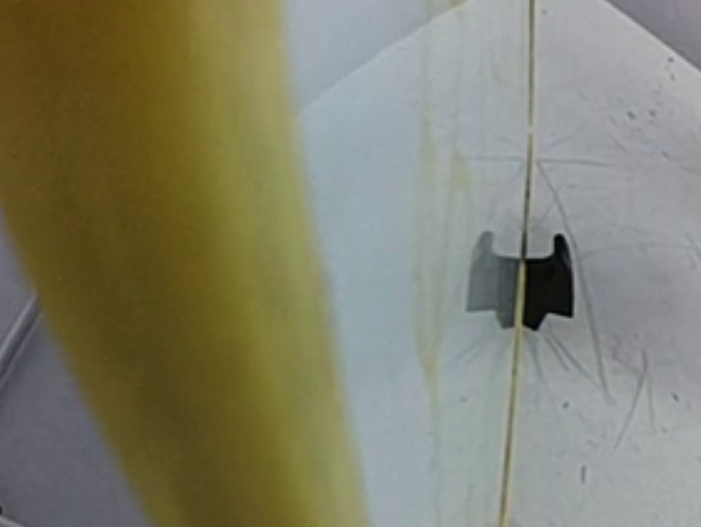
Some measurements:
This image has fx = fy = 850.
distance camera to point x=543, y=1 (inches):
21
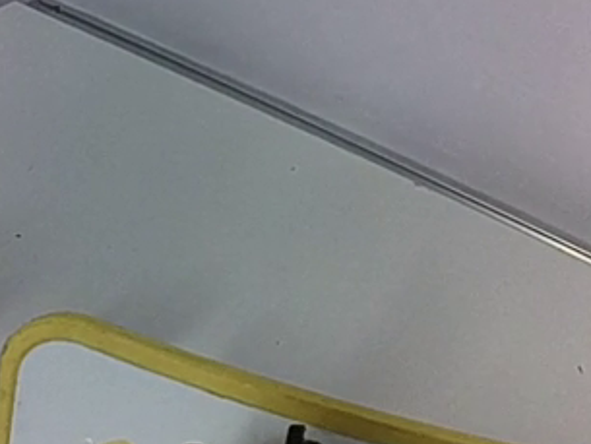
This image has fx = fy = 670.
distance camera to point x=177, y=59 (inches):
25
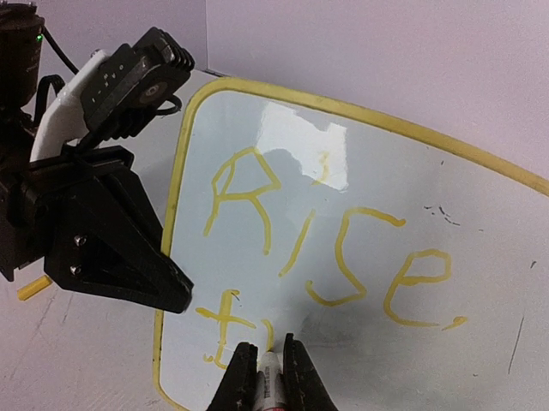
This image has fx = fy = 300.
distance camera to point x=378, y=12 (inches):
15
